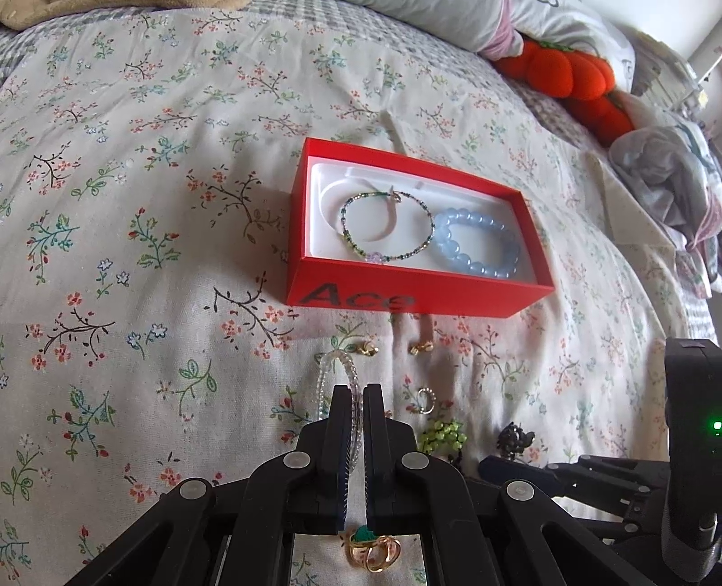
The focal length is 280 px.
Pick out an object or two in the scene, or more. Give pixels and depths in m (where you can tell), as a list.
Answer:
- bed [135,189]: 0.185 m
- pale pillow [451,22]

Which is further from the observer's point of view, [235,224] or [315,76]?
[315,76]

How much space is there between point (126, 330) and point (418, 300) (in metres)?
0.178

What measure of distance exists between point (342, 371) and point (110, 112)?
0.315 metres

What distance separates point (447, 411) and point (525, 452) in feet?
0.246

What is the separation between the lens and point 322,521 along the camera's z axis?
62 millimetres

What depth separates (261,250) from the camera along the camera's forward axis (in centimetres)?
20.7

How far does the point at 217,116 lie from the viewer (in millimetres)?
249

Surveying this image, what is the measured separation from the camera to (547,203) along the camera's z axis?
39.2 cm

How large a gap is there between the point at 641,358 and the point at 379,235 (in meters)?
0.391

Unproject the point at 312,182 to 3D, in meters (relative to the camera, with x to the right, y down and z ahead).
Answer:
(-0.032, -0.076, 0.196)

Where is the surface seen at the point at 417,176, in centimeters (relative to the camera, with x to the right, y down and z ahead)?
(4.0, -9.2, 22.6)

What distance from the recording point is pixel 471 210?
23.7cm

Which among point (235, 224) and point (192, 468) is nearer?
point (192, 468)

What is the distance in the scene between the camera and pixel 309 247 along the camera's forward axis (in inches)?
6.93

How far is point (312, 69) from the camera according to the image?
32.1 centimetres

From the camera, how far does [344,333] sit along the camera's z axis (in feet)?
0.676

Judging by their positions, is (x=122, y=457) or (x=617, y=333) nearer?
(x=122, y=457)
